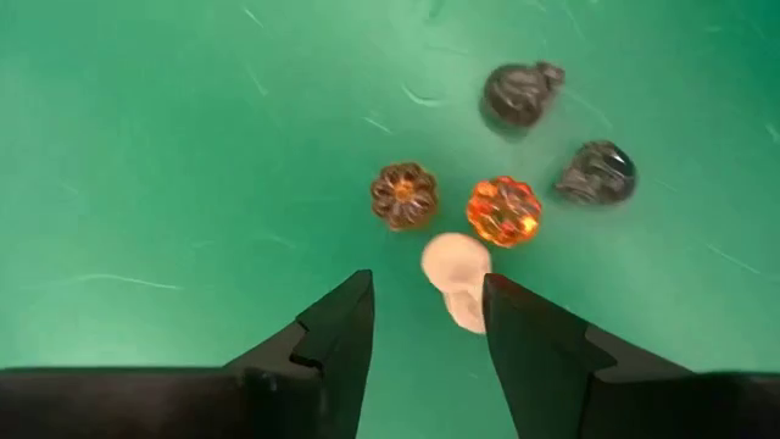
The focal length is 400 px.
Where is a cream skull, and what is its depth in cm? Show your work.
Position in the image: (457, 279)
Opposite edges: (450, 314), (460, 233)
Size in pixels = sqrt((460 - 450)^2 + (314 - 233)^2) = 82 px
True size: about 2.5 cm
Depth = focal length * true size / size in pixels = 400 * 2.5 / 82 = 12.2 cm
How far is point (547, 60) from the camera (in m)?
0.12
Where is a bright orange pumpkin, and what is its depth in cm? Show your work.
Position in the image: (505, 210)
Opposite edges: (471, 196), (537, 226)
Size in pixels = sqrt((537 - 471)^2 + (226 - 196)^2) = 72 px
True size: about 2.1 cm
Depth = focal length * true size / size in pixels = 400 * 2.1 / 72 = 11.7 cm
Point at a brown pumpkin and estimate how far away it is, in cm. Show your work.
Position in the image: (405, 194)
Opposite edges: (401, 164), (406, 229)
Size in pixels = sqrt((406 - 401)^2 + (229 - 164)^2) = 65 px
True size: about 2.0 cm
Depth = focal length * true size / size in pixels = 400 * 2.0 / 65 = 12.3 cm
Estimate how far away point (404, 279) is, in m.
0.12
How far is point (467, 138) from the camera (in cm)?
12.1
